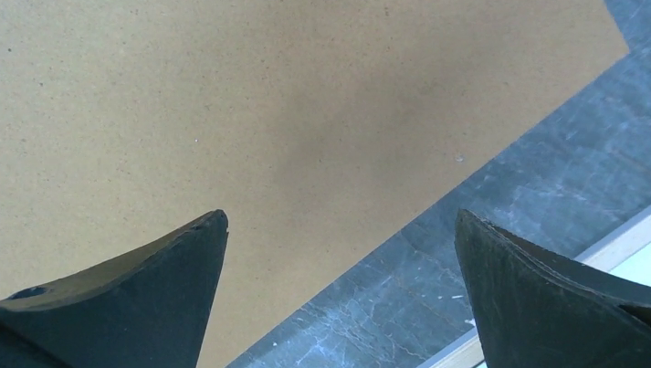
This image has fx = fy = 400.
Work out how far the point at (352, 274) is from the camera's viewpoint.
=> Approximately 31.8 cm
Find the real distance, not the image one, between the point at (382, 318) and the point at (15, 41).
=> Approximately 27.8 cm
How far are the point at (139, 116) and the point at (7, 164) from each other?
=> Approximately 6.3 cm
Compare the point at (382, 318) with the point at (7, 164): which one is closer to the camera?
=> The point at (7, 164)
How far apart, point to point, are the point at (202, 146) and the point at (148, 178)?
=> Approximately 2.8 cm
